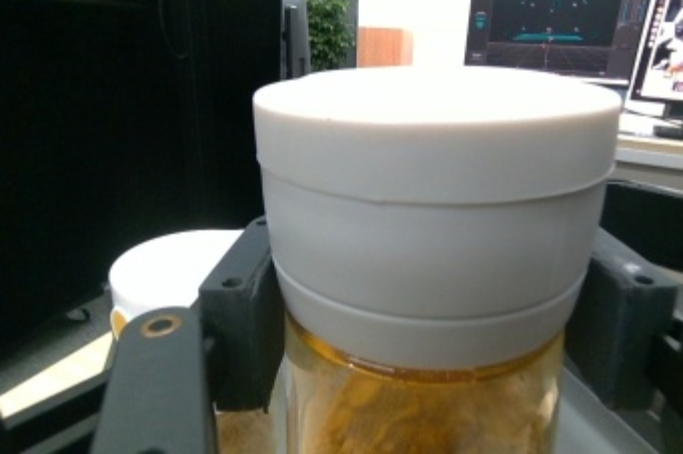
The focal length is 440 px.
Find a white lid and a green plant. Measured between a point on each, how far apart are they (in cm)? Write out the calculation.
White lid: at (361, 119), depth ≈ 5.6 cm
Green plant: at (329, 29), depth ≈ 384.4 cm
Gap across the image ≈ 167.9 cm
Depth gap = 384.4 − 5.6 = 378.8 cm
Straight-line distance = √(gap across the image² + depth gap²) = √(167.9² + 378.8²) = 414.3 cm
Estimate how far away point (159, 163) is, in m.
1.536
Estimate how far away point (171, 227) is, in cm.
165.8
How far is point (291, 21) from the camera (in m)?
2.025
